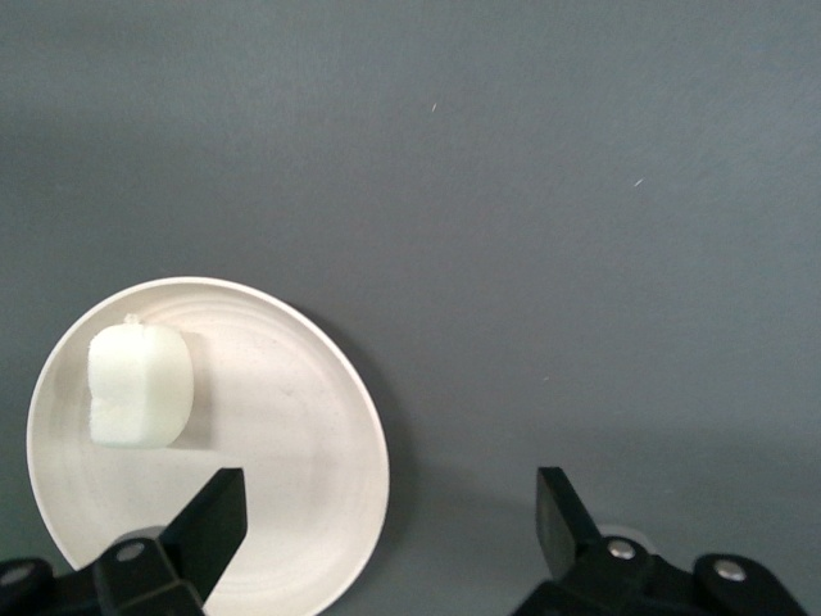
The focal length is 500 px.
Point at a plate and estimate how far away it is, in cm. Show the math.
Position in the image: (284, 411)
Edge pixels: (38, 383), (385, 506)
Apparent span = √((385 − 38)² + (506 − 383)²) = 368 px
Actual span ≈ 19.4 cm
Depth = focal length × actual span / apparent span = 500 × 19.4 / 368 = 26.4 cm
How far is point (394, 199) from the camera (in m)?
0.259
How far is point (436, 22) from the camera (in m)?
0.248
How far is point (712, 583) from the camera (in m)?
0.092
